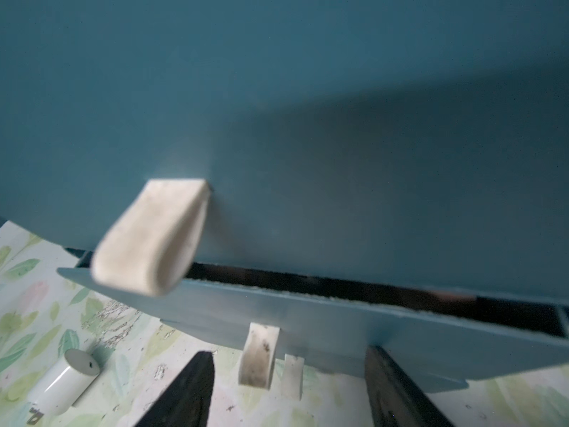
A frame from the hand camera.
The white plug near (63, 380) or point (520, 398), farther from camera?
the white plug near (63, 380)

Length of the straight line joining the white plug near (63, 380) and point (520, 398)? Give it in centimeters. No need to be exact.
34 centimeters

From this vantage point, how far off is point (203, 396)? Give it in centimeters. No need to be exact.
8 centimeters

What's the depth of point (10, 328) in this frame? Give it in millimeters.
273 millimeters

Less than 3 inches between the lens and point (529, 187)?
yes

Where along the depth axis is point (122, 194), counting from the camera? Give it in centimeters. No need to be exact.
5 centimeters

